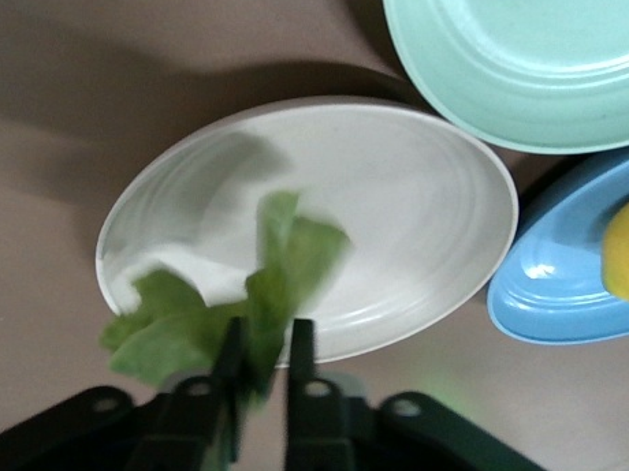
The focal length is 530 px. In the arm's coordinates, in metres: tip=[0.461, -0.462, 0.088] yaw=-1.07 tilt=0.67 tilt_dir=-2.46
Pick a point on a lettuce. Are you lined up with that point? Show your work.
Lettuce: pixel (227, 310)
Where the gripper would land if it went straight down: (250, 180)
Offset right in the image ≈ -0.012 m
Offset up in the image ≈ 0.008 m (as if seen from straight overhead; perspective puts the point's pixel below the landing spot)
Image right, in the arm's axes = (cos(yaw), sin(yaw)) = (cos(-1.07), sin(-1.07)) = (0.480, -0.877)
Image up, in the arm's axes = (-sin(yaw), cos(yaw)) = (0.877, 0.480)
Move = offset right × image right + offset up × image up = -0.012 × (0.480, -0.877) + 0.008 × (0.877, 0.480) = (0.001, 0.014) m
New position = tip + move = (0.461, -0.462) + (0.001, 0.014) = (0.462, -0.448) m
Distance to move = √(0.001² + 0.014²) = 0.014 m
Lined up (within 0.02 m)? 0.014 < 0.02, so yes
